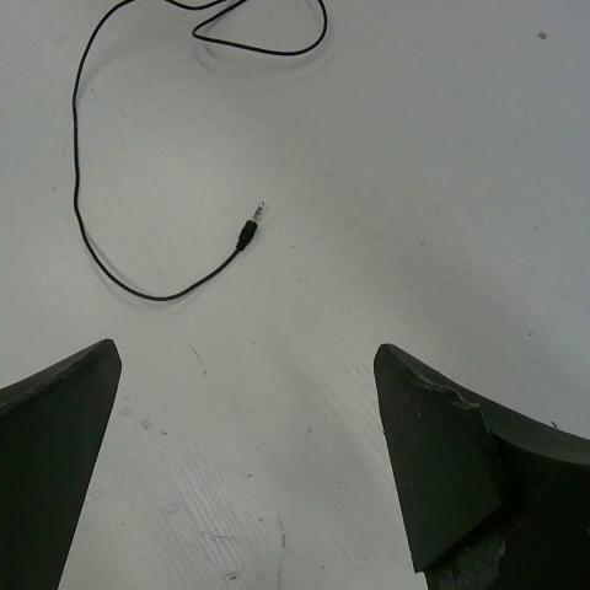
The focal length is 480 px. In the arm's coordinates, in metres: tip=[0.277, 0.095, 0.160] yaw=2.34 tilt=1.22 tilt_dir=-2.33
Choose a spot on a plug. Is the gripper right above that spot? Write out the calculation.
Plug: at (251, 229)
Going straight down, the gripper lands at: (285, 410)
Gap right in the picture ~ -0.021 m
Gap up in the picture ~ 0.116 m
Picture right, in the arm's axes = (cos(yaw), sin(yaw)) = (cos(2.34), sin(2.34)) = (-0.696, 0.718)
Picture up, in the arm's axes = (-sin(yaw), cos(yaw)) = (-0.718, -0.696)
Move = gap right * picture right + gap up * picture up = -0.021 * (-0.696, 0.718) + 0.116 * (-0.718, -0.696) = (-0.069, -0.096) m
New position = tip + move = (0.277, 0.095) + (-0.069, -0.096) = (0.208, -0.001) m
Length of the move = sqrt((-0.069)**2 + (-0.096)**2) = 0.118 m
Lined up (within 0.02 m)? 0.118 >= 0.02, so no
